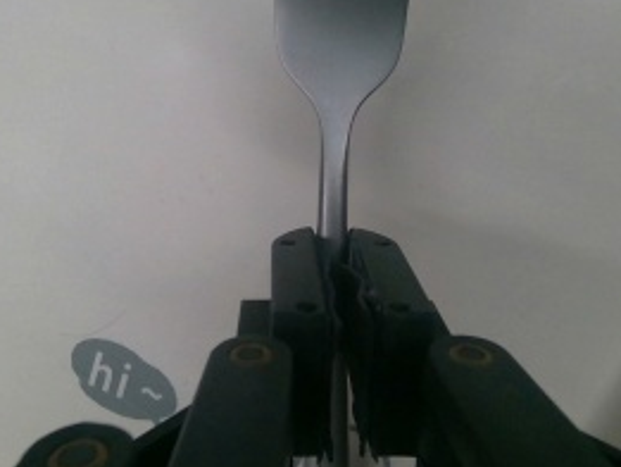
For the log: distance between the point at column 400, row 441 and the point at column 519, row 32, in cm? roughly 9.4 centimeters
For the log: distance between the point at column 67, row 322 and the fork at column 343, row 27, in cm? roughly 10.7 centimeters
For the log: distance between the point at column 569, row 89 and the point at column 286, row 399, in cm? roughly 9.9 centimeters
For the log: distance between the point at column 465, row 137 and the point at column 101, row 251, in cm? roughly 9.8 centimeters
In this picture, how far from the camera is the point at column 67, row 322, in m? roughly 0.140 meters
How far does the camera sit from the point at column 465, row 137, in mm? roughly 122 millimeters
